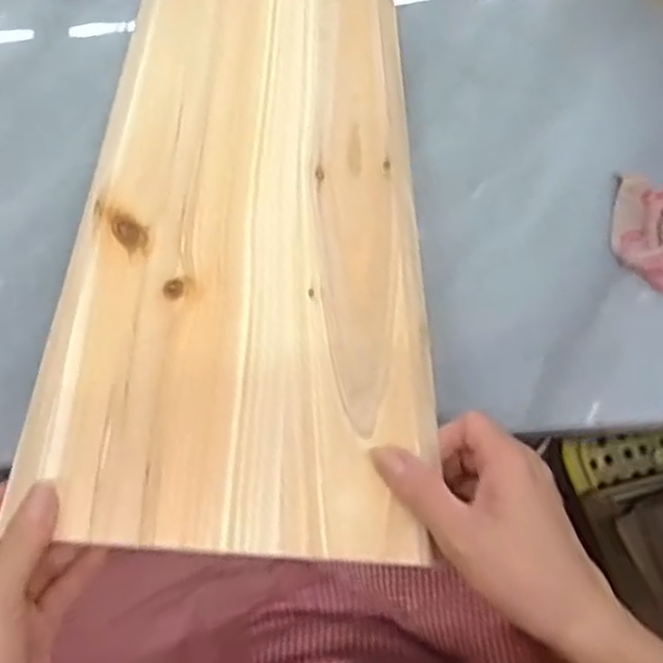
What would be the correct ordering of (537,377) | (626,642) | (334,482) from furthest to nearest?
(537,377), (334,482), (626,642)

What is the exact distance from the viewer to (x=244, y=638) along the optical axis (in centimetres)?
56.9

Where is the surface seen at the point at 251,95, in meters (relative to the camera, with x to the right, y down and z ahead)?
(-0.060, -0.175, 0.500)

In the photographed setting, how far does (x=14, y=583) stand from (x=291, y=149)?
1.009ft

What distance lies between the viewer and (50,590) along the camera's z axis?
42.4 centimetres

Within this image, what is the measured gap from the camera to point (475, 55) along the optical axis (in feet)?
1.90

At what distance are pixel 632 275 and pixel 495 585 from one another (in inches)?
10.28

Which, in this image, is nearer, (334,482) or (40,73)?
(334,482)

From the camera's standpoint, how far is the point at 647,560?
2.558ft

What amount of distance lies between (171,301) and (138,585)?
0.23m

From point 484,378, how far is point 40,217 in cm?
34.2

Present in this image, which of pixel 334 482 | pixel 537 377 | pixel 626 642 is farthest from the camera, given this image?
pixel 537 377

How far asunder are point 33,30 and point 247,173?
247 millimetres

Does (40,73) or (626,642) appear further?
(40,73)

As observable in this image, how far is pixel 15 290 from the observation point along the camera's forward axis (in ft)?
1.64

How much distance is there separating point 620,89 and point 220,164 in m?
0.34

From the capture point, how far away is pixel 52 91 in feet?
1.78

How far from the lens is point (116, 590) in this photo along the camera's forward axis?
1.780 ft

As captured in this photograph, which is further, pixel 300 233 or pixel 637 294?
pixel 637 294

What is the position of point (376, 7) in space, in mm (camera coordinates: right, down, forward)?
(36, -259, 535)

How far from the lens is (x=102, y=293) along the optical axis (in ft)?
1.45

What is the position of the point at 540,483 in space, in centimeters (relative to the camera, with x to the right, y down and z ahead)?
(11.0, 7.6, 42.2)

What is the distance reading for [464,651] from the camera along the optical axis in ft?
1.52
